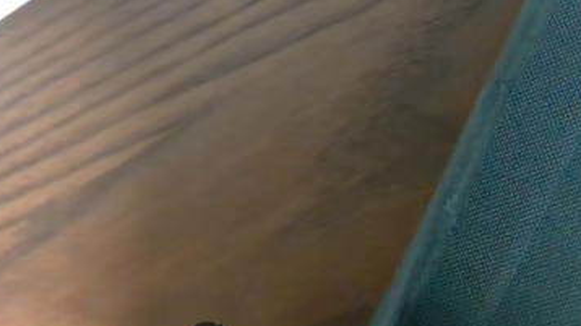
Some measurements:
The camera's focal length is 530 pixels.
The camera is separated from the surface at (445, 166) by 5.4 inches.
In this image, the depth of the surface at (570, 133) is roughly 5.0 inches.
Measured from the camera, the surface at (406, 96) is 5.6 inches away.
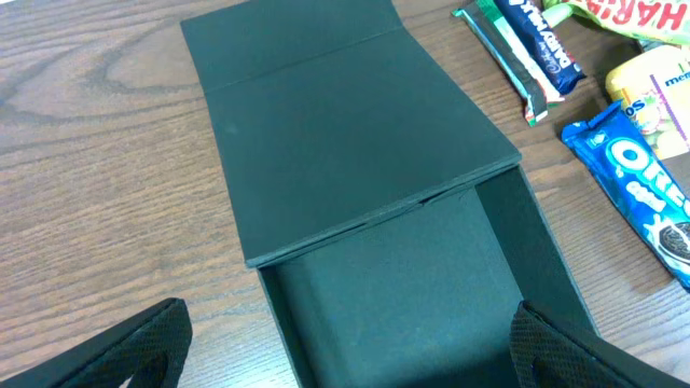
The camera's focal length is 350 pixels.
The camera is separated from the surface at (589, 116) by 13.5 inches.
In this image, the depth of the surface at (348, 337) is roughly 11.5 inches.
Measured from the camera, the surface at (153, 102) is 12.4 inches away.
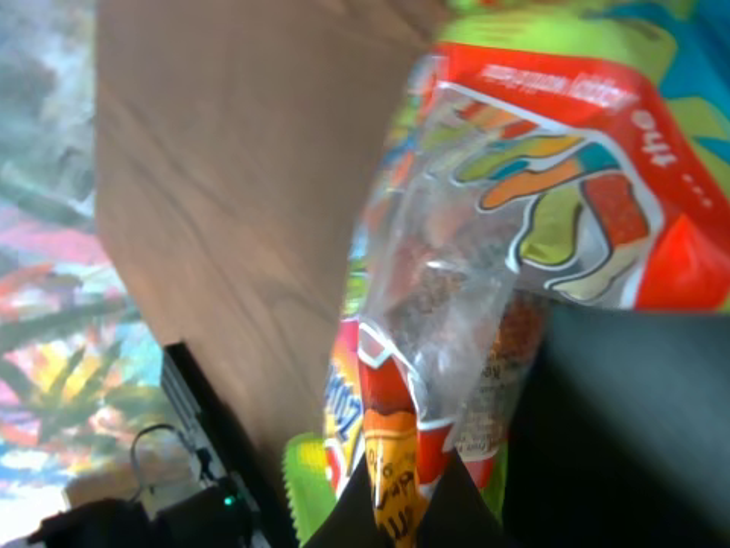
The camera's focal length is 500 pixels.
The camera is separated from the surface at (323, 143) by 12.6 inches.
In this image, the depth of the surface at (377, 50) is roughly 10.6 inches.
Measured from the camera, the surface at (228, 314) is 18.4 inches away.
